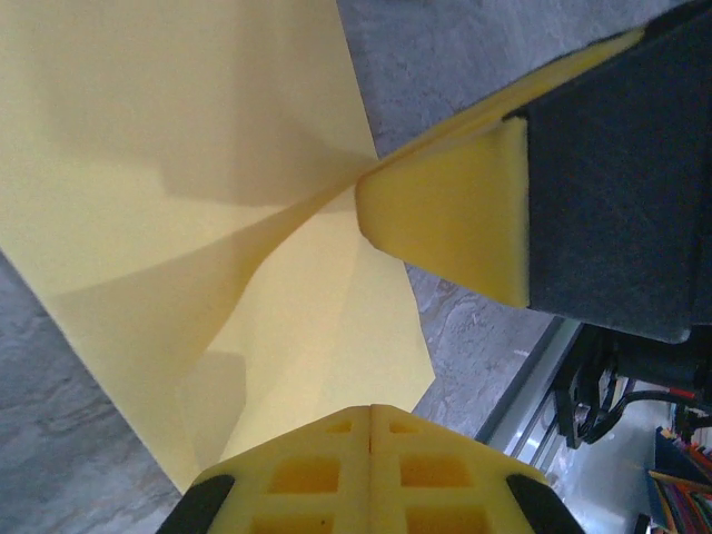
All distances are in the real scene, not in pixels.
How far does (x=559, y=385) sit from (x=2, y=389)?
29.4 centimetres

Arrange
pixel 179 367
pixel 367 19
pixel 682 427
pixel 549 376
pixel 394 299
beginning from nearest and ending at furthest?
pixel 179 367, pixel 367 19, pixel 394 299, pixel 549 376, pixel 682 427

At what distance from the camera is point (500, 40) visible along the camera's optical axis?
0.622 ft

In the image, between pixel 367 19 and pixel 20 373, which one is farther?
pixel 367 19

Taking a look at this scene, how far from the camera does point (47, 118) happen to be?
0.252ft

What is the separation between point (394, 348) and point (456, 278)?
0.077m

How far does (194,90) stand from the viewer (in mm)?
95

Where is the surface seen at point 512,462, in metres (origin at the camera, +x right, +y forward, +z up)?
(0.023, 0.067, -0.030)

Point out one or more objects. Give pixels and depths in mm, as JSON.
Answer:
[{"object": "sheet", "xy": [224, 223], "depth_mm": 104}]

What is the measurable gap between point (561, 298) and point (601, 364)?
11.28 inches

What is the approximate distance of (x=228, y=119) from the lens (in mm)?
102

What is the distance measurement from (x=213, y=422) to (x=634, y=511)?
2.141ft

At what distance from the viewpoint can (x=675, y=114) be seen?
6.9cm

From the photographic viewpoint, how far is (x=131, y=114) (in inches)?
3.42

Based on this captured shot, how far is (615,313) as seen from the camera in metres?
0.081

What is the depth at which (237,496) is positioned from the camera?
59 mm

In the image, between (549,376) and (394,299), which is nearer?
(394,299)

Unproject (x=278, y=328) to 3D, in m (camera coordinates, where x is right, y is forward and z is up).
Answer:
(-0.023, 0.119, -0.017)
